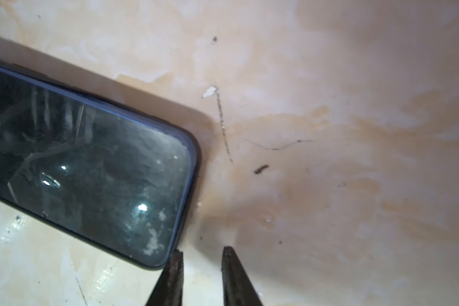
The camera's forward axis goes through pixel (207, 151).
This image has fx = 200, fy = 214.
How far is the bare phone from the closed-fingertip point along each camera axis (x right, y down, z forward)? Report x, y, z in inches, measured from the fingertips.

(-2.1, -1.7, 0.1)

